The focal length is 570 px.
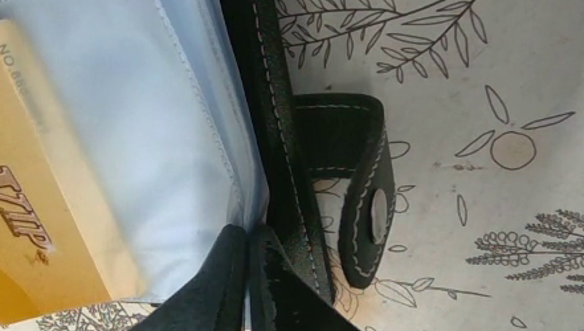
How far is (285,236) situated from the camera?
143 mm

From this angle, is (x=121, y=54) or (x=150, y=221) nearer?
(x=121, y=54)

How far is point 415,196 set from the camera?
13.8 centimetres

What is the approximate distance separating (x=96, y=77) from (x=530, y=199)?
104 millimetres

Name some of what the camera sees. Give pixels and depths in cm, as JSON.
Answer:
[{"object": "yellow-orange credit card", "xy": [1, 189], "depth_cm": 14.9}]

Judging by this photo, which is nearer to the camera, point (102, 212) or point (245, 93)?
point (245, 93)

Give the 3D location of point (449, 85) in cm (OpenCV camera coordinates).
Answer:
(3.3, -1.7, 12.4)

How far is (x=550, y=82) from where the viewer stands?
0.389ft

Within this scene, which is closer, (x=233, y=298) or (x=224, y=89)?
(x=233, y=298)

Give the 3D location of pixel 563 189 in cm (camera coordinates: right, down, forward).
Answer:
(5.9, 0.5, 12.9)

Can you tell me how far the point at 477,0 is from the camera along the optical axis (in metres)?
0.11

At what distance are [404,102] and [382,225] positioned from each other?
3.0cm

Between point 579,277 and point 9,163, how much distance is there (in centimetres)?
14.4

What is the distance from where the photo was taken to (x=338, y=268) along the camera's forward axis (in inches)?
6.02

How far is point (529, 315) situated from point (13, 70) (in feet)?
0.46

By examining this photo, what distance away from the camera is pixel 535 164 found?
128 millimetres

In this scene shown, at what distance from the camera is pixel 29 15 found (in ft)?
0.43

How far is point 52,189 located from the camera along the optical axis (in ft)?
0.49
